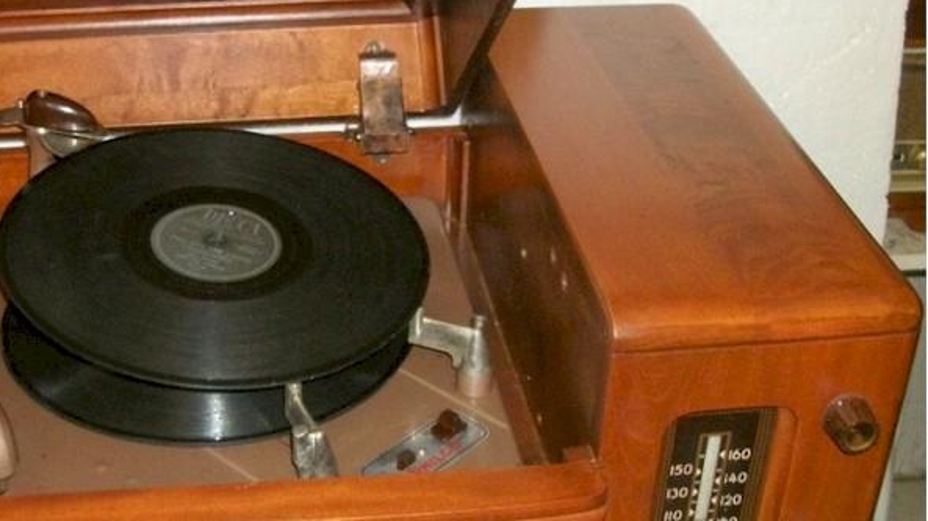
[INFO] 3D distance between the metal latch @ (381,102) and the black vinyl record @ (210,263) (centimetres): 16.6
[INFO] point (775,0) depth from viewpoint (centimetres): 131.7
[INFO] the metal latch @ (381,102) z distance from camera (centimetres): 122.7
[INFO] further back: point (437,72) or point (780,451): point (437,72)
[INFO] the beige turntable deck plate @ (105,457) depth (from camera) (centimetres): 108.1
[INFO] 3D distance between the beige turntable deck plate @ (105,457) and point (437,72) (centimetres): 33.9
